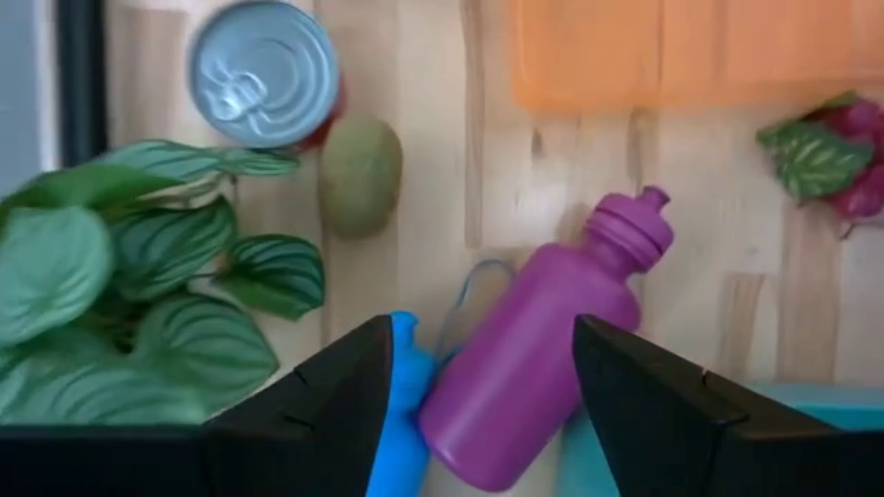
Q: How big is the kiwi along its longest side? Roughly is fine. Tell me briefly.
A: Probably 71 millimeters.
Q: What's the distance to the kiwi from the camera position? Roughly is fine. Tell me briefly.
A: Looks like 248 millimeters.
Q: How far does the plant lie from the point of view of this shot? Roughly is fine. Answer in a sentence.
A: It's roughly 184 millimeters from the lens.
Q: Set the gripper width for the kiwi: how wide is it? Roughly is fine. Tell me briefly.
A: Around 46 millimeters, I'd say.
Q: The plant at (125, 298) is how far from the kiwi at (358, 174)? Roughly is fine. Tell me briefly.
A: Best guess: 123 millimeters.
